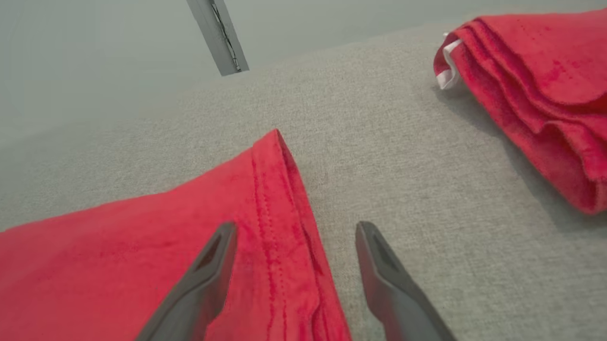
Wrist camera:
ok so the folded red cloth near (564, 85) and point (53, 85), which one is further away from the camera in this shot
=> Point (53, 85).
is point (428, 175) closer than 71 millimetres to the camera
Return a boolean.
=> False
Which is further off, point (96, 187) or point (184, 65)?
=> Point (184, 65).
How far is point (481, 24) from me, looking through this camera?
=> 161 millimetres.
